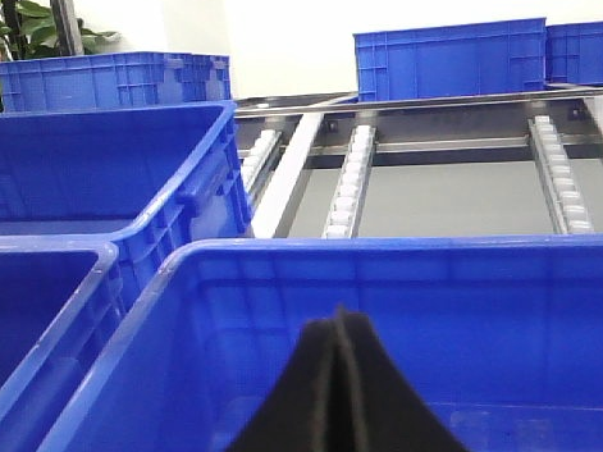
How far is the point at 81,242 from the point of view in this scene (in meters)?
0.523

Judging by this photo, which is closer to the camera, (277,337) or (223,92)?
(277,337)

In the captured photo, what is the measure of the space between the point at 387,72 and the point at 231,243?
98.6 cm

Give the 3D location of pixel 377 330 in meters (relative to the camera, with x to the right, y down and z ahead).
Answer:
(0.060, 0.082, 0.496)

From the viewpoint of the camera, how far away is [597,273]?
0.430 m

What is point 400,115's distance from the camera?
3.477ft

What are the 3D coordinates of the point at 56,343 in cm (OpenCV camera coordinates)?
(-15.8, 7.6, 42.4)

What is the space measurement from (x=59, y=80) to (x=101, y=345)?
4.214 feet

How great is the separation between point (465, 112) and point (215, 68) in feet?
3.379

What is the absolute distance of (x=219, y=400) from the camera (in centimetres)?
54.3

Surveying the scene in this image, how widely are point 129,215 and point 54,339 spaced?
1.583 ft

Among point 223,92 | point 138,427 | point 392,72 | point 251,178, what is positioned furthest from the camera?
point 223,92

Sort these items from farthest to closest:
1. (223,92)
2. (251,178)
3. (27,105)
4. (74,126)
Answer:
(223,92) > (27,105) > (251,178) > (74,126)

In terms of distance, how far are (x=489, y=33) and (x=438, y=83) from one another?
14.8cm

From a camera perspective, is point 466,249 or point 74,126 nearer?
point 466,249

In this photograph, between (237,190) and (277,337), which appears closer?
(277,337)

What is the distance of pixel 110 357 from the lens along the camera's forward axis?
0.400m

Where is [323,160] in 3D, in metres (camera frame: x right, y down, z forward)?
(0.037, -0.113, 1.074)

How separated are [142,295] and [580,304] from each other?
0.311 m

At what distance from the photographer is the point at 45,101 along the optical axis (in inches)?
64.09

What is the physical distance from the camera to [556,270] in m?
0.436

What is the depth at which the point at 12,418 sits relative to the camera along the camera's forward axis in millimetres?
387

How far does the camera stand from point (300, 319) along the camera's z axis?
506mm
